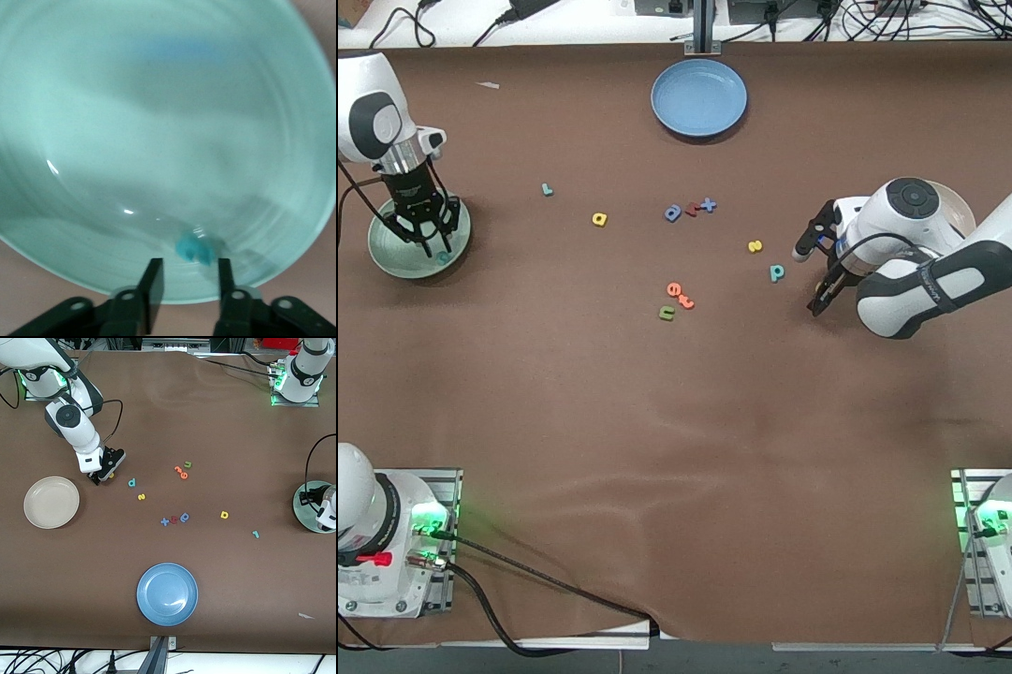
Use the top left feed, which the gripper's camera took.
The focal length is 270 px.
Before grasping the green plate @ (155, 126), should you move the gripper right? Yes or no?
No.
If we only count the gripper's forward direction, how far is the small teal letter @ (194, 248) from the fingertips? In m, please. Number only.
0.007
